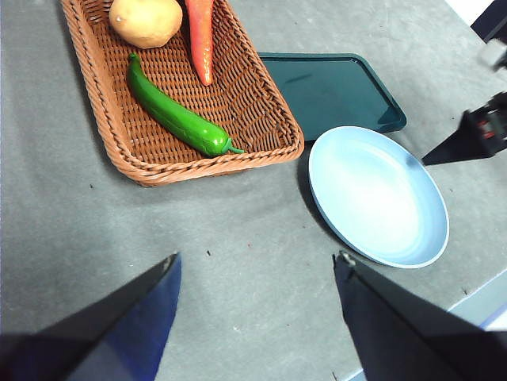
**If pixel rows were numbered from the bottom of the photo upward, which of the pepper at pixel <176, 117> or the tan potato at pixel <146, 20> would sit on a higher-numbered row?**
the tan potato

**If y increases upward from the bottom of the image, is the y of the pepper at pixel <176, 117> minus the y of the orange carrot at pixel <200, 36> positive or negative?**
negative

**Were the pepper at pixel <176, 117> moved across to the gripper's other side, would it appear right of the gripper in the image?**
yes

**Of the left or right border of the picture, which does the tan potato at pixel <146, 20> sit nearer to?**
left

